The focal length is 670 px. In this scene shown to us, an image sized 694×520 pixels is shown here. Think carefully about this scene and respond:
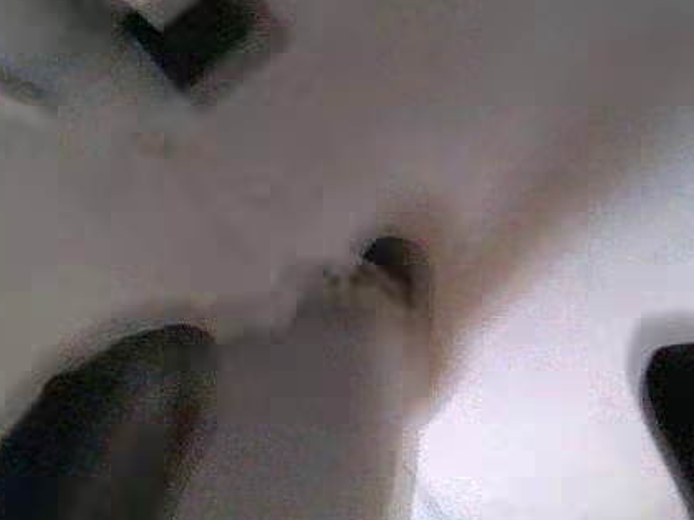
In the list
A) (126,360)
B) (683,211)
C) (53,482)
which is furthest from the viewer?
(683,211)

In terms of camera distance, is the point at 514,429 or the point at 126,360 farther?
the point at 514,429

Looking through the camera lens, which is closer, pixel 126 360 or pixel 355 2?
pixel 126 360

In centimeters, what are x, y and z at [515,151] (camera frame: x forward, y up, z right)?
(56.8, 9.2, 14.4)

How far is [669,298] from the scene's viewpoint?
569 mm

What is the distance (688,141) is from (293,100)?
334mm

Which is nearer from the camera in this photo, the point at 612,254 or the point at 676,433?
the point at 676,433

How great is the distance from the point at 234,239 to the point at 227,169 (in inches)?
2.40

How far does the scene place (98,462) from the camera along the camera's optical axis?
0.224ft

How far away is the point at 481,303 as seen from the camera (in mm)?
587

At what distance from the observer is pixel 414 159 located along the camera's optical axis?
57.6cm

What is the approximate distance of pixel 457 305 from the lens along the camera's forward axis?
0.589 m

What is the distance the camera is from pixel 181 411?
0.094 m

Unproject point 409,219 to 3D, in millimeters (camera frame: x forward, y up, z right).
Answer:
(585, 35, 55)

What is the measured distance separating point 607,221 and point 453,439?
235 mm

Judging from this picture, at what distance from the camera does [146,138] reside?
599mm

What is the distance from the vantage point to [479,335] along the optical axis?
589 mm

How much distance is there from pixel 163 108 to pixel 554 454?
46.1cm

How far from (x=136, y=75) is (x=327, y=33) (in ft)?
0.546

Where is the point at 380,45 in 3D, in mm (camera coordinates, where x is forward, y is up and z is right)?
(565, 179, 28)

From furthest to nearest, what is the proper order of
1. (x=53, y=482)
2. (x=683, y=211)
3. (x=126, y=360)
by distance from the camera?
1. (x=683, y=211)
2. (x=126, y=360)
3. (x=53, y=482)

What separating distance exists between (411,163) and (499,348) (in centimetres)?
18.0

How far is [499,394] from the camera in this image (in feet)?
1.941
